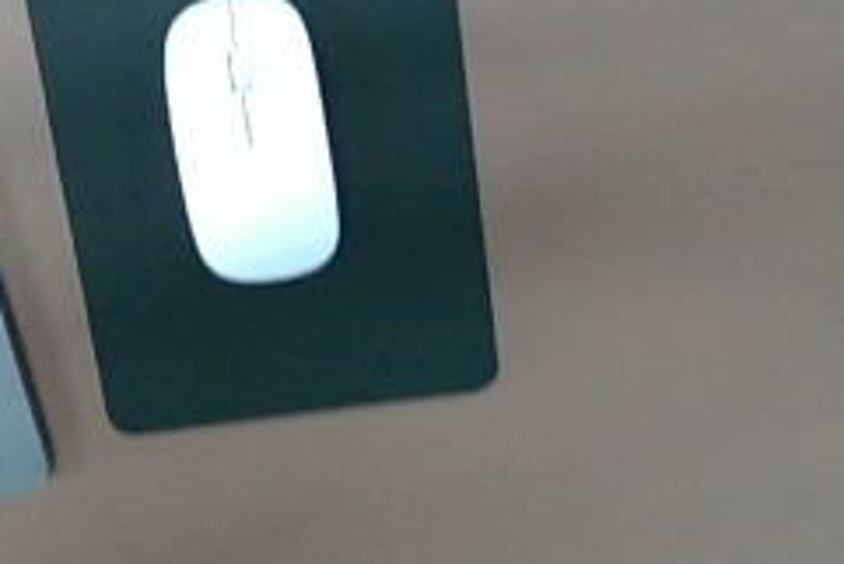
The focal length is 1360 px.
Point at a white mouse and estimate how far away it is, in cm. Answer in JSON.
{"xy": [250, 148], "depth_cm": 51.7}
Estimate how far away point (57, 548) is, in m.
0.58
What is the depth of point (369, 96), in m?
0.53
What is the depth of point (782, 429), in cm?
56.4
